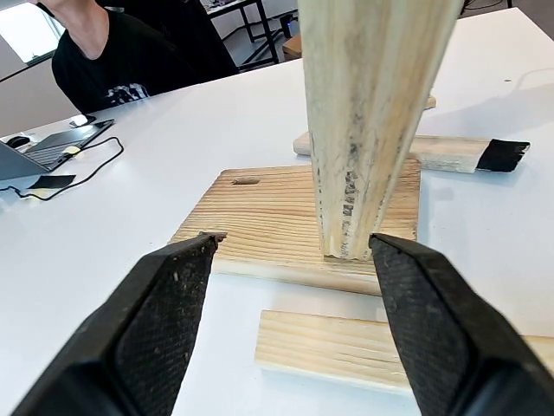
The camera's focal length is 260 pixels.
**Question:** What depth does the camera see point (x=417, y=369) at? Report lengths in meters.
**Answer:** Around 0.067 m.

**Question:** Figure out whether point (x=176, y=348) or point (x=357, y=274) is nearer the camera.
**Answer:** Point (x=176, y=348).

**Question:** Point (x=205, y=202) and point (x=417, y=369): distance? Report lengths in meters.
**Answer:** Around 0.246 m.

